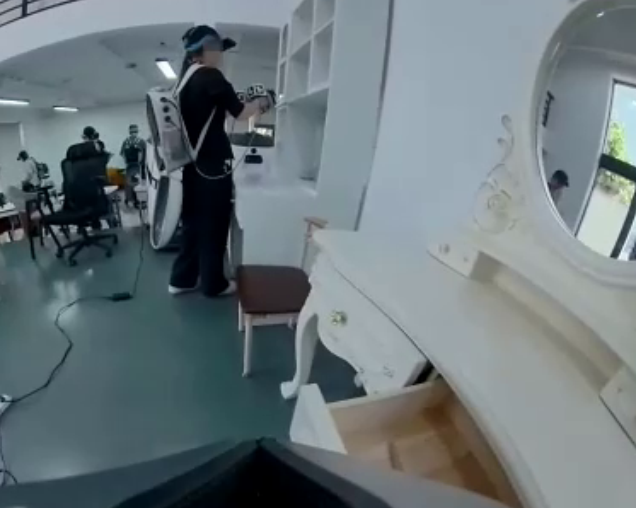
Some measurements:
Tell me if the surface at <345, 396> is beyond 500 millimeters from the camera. yes
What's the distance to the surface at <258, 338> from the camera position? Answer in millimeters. 1340 millimeters from the camera.
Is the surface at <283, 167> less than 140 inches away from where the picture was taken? yes
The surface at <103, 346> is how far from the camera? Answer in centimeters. The camera is 101.7 centimeters from the surface at <103, 346>.
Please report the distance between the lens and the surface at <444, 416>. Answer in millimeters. Close to 383 millimeters.
